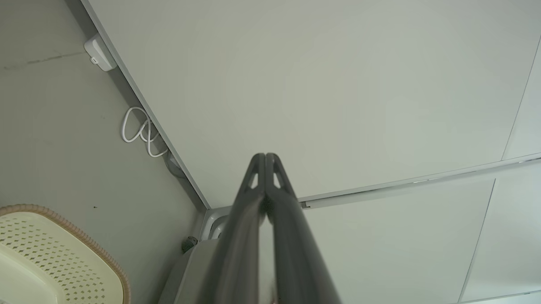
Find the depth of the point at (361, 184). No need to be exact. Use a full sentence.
By my estimate, the point at (361, 184) is 87 cm from the camera.
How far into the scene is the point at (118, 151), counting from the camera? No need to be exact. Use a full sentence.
From where the picture was taken, the point at (118, 151) is about 65 cm away.
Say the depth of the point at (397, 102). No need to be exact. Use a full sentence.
The point at (397, 102) is at a depth of 67 cm.
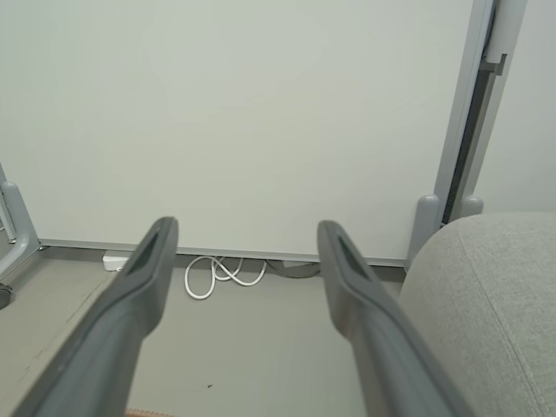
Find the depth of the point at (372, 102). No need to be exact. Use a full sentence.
By my estimate, the point at (372, 102) is 65 cm from the camera.
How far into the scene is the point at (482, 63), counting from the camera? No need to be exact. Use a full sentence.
From where the picture was taken, the point at (482, 63) is about 61 cm away.
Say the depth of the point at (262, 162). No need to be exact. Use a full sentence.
The point at (262, 162) is at a depth of 72 cm.
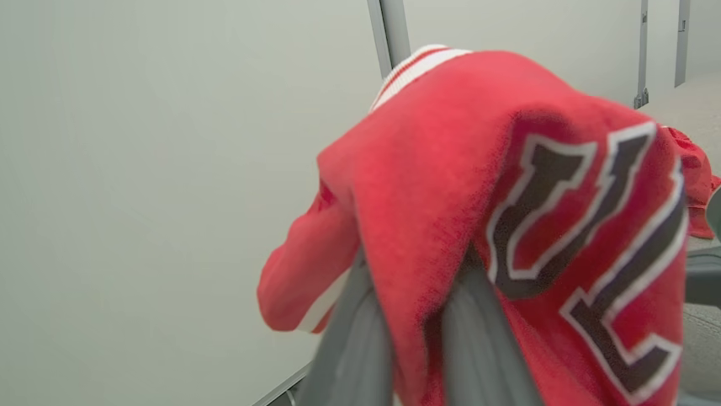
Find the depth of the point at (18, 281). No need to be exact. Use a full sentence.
By my estimate, the point at (18, 281) is 53 cm from the camera.
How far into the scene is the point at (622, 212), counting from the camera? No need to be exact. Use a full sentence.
From where the picture was taken, the point at (622, 212) is about 7 cm away.
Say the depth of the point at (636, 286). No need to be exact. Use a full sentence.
The point at (636, 286) is at a depth of 7 cm.
